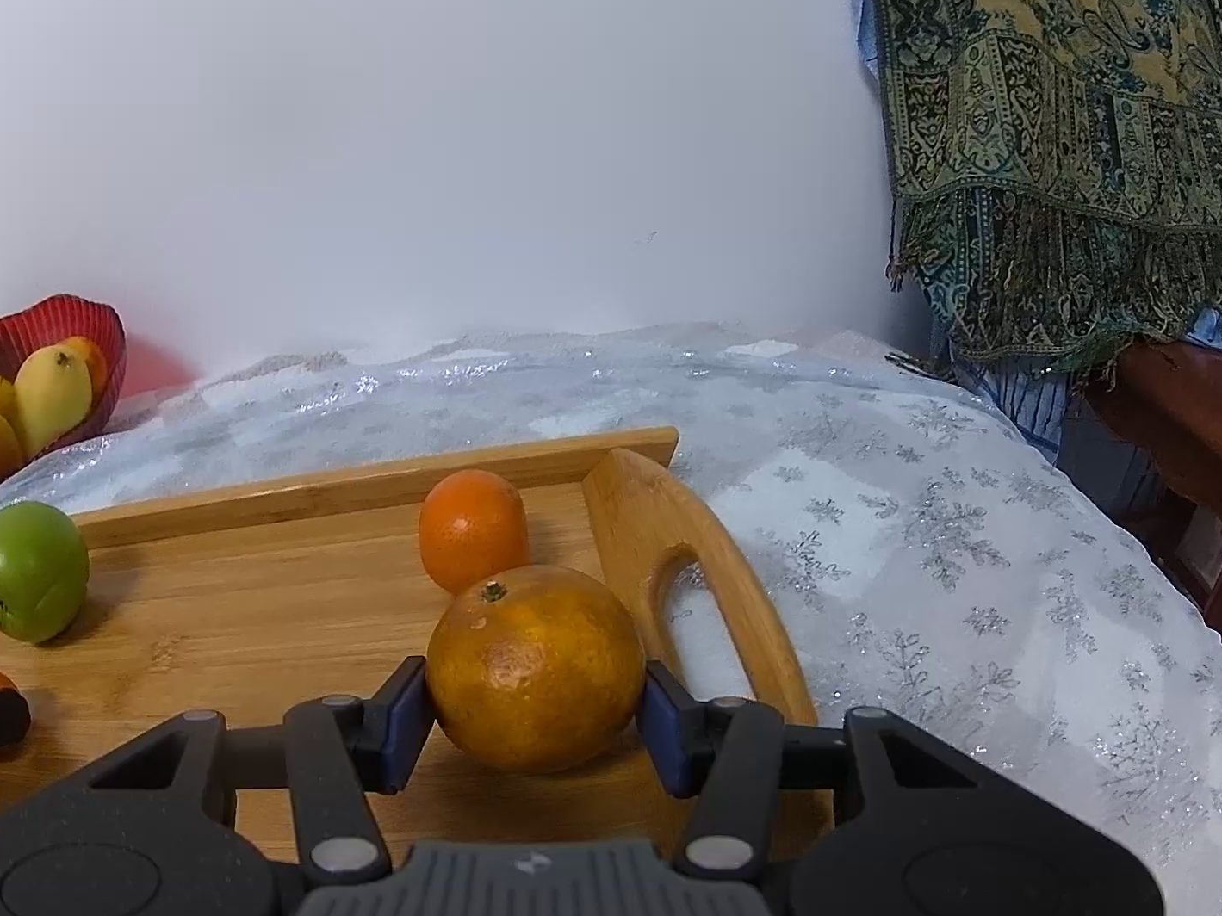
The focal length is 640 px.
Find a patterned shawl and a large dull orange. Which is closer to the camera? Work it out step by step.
Patterned shawl: at (1047, 259), depth ≈ 37.5 cm
Large dull orange: at (535, 659), depth ≈ 11.7 cm
Compare the depths: 11.7 < 37.5
Closer to the camera: large dull orange
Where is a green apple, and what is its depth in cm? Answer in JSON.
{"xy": [27, 559], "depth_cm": 19.3}
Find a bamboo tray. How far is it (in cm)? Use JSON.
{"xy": [263, 597], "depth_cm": 22.9}
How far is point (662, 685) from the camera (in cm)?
12.2
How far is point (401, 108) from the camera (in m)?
0.448
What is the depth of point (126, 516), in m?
0.262
